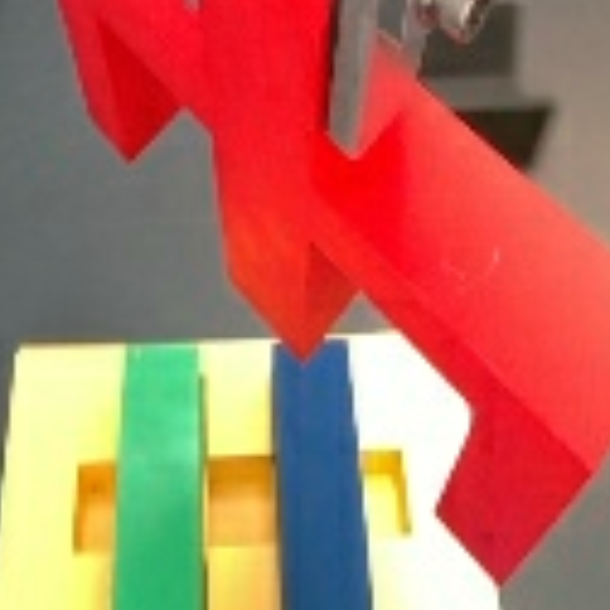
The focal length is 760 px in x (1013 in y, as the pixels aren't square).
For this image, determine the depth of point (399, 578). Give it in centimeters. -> 36.0 cm or so.
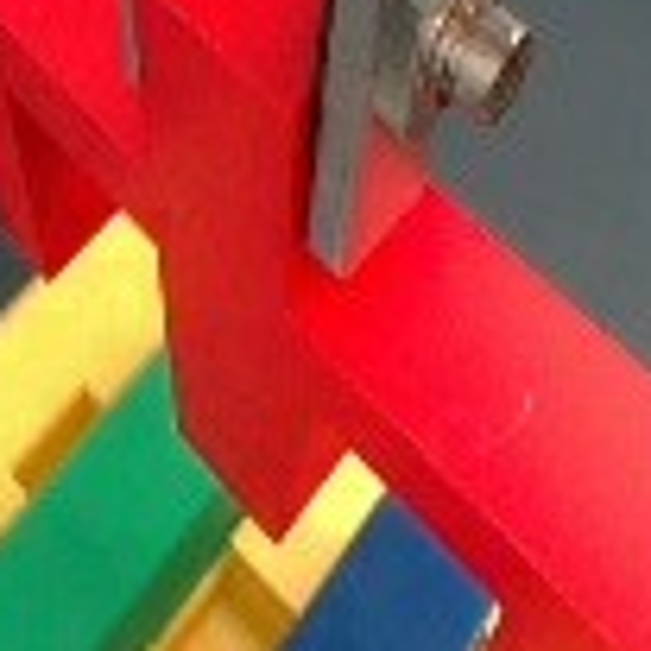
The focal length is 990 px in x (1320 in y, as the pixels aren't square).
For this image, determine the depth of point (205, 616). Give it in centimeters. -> 31.0 cm or so.
